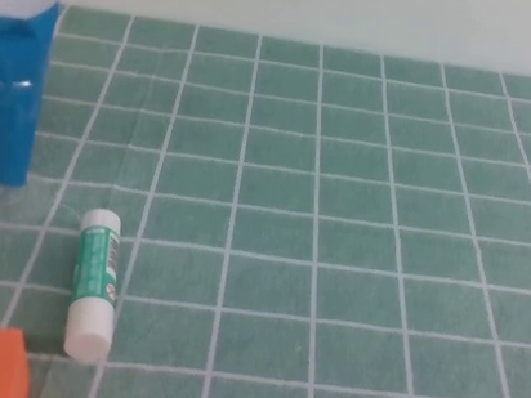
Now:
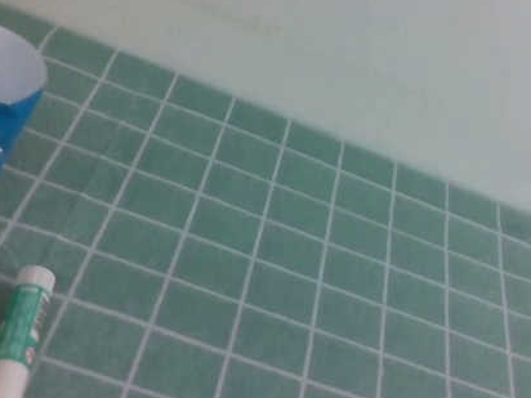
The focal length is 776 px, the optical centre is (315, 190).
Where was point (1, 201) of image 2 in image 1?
[50, 165]
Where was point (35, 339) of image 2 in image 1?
[112, 276]
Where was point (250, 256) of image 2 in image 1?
[314, 173]
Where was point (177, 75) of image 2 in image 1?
[197, 26]
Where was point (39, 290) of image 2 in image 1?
[106, 230]
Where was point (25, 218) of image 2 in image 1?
[77, 176]
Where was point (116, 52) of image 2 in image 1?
[132, 17]
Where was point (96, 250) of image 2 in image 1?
[155, 193]
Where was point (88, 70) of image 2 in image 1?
[108, 38]
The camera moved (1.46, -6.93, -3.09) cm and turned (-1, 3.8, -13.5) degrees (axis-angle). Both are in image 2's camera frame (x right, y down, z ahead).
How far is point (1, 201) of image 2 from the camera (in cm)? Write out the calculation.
Same point in image 1: (50, 165)
Lens distortion: small
Without the rotation = (50, 165) rotated by (1, -3.8, 13.5) degrees = (6, 82)
Disparity in y = 82 − 201 = -119 px
Pixels from centre = 82 − 190 = -108 px
Depth = (focal length × move down − pixels from centre × move ahead) ÷ disparity = (776 × (-6.93) − (-108) × (-3.09)) ÷ (-119) = (-5377.68 − 333.72) ÷ (-119) = -5711.4 ÷ (-119) = 48.0 cm
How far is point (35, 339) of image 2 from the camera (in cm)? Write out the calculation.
Same point in image 1: (112, 276)
Lens distortion: small
Without the rotation = (112, 276) rotated by (1, -3.8, 13.5) degrees = (43, 207)
Disparity in y = 207 − 339 = -132 px
Pixels from centre = 207 − 190 = 17 px
Depth = (focal length × move down − pixels from centre × move ahead) ÷ disparity = (776 × (-6.93) − 17 × (-3.09)) ÷ (-132) = (-5377.68 − (-52.53)) ÷ (-132) = -5325.15 ÷ (-132) = 40.3 cm
